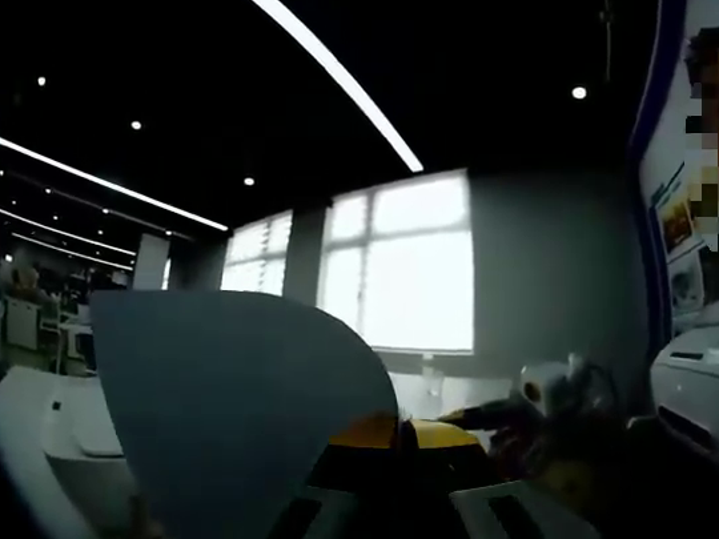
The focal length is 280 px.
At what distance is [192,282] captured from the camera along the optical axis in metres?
5.166

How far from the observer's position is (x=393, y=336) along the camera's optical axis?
258.6cm

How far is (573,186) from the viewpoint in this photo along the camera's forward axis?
182.1 centimetres

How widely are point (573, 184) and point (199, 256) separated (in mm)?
6239

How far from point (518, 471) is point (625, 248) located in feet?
7.543

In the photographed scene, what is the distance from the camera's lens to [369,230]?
3.013 metres

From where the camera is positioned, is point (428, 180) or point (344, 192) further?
point (344, 192)

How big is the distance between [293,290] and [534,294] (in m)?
2.692

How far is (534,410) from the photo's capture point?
0.826 feet

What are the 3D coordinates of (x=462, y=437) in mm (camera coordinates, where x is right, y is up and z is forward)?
(34, -58, 80)

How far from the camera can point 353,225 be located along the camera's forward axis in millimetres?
3156

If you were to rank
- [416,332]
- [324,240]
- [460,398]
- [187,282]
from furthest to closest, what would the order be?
[187,282] > [324,240] > [416,332] > [460,398]

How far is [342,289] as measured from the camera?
3.043 metres

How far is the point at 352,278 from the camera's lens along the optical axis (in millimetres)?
3003

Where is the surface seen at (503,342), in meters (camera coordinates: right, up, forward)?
(1.142, -0.579, 1.968)

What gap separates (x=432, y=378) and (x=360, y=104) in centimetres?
174.0

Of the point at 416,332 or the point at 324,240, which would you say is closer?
the point at 416,332

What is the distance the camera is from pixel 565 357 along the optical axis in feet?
5.348

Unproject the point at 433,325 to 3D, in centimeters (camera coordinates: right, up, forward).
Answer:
(64.8, -49.2, 238.1)

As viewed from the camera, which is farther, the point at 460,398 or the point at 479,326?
the point at 479,326

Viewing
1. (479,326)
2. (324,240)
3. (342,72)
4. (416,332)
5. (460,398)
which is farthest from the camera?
(324,240)

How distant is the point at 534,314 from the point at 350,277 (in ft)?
6.136

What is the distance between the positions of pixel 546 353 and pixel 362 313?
1.786 metres
